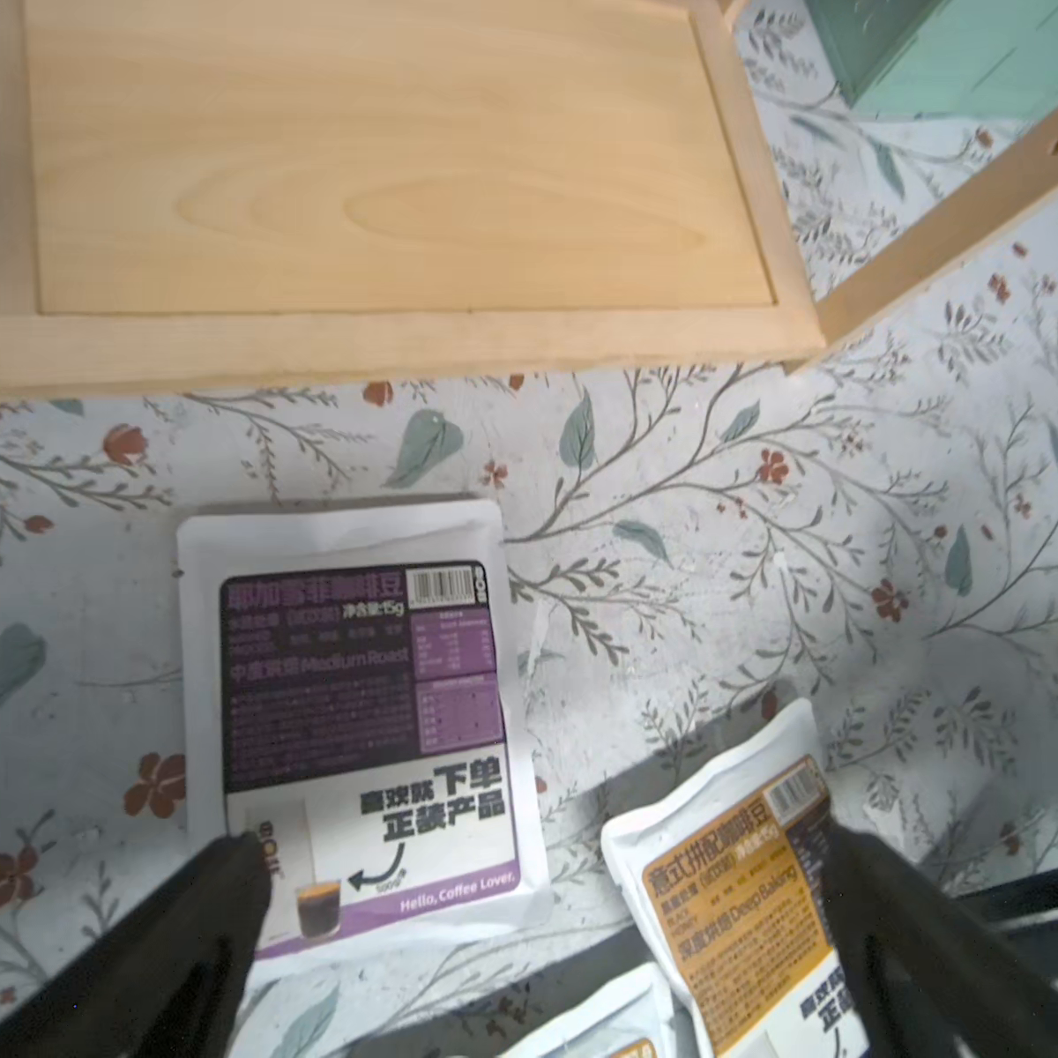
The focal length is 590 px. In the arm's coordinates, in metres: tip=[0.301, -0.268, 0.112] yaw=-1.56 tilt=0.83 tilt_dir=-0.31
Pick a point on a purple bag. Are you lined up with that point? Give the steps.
Purple bag: at (360, 713)
Where the gripper would land, going straight down: (442, 803)
Offset right in the picture ~ -0.025 m
Offset up in the picture ~ 0.023 m
Picture right, in the arm's axes = (cos(yaw), sin(yaw)) = (cos(-1.56), sin(-1.56)) = (0.011, -1.000)
Picture up, in the arm's axes = (-sin(yaw), cos(yaw)) = (1.000, 0.011)
Move = offset right * picture right + offset up * picture up = -0.025 * (0.011, -1.000) + 0.023 * (1.000, 0.011) = (0.023, 0.025) m
New position = tip + move = (0.301, -0.268) + (0.023, 0.025) = (0.324, -0.243) m
Distance to move = sqrt(0.023**2 + 0.025**2) = 0.034 m
Lined up (within 0.02 m)? 0.034 >= 0.02, so no
